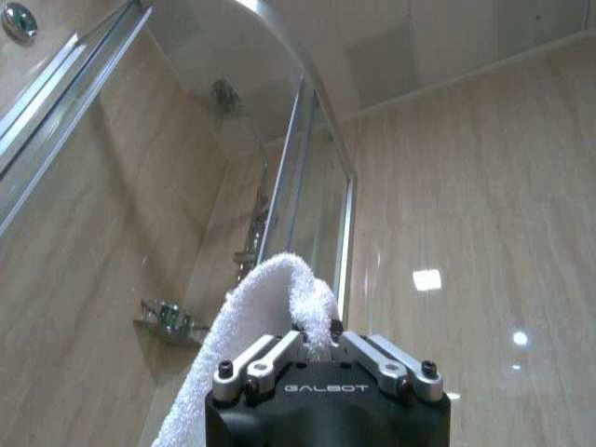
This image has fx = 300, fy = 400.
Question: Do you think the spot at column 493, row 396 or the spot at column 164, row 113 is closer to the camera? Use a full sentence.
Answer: From the camera's viewpoint, the closer of the spot at column 493, row 396 and the spot at column 164, row 113 is the spot at column 493, row 396.

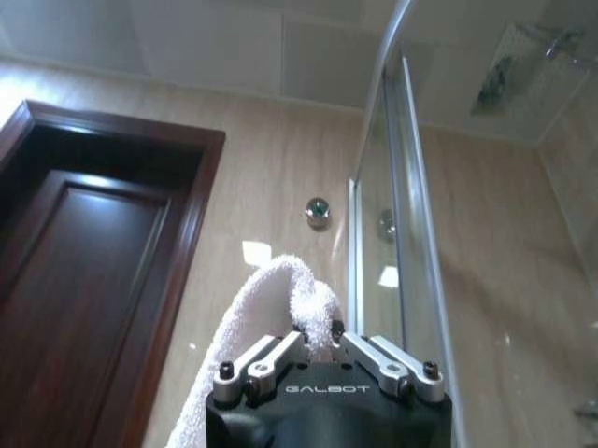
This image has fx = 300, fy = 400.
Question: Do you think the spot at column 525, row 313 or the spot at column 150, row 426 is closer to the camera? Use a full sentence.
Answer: From the camera's viewpoint, the closer of the spot at column 525, row 313 and the spot at column 150, row 426 is the spot at column 150, row 426.

